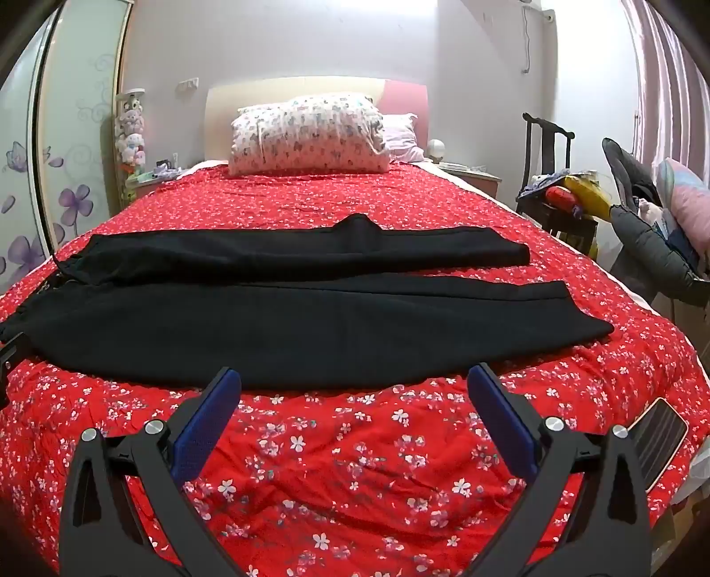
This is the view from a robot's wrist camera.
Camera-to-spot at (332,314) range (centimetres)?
25.6 centimetres

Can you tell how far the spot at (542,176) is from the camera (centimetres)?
131.3 centimetres

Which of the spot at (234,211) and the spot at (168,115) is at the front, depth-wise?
the spot at (234,211)

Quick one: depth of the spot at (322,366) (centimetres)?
20.1 centimetres

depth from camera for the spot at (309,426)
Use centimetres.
14.3 centimetres

